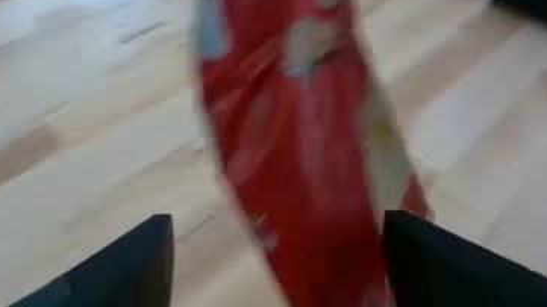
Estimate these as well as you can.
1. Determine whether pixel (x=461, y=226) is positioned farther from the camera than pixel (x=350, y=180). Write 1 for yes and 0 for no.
1
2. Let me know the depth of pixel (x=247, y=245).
0.290 metres
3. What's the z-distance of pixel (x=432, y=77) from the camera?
0.456 metres
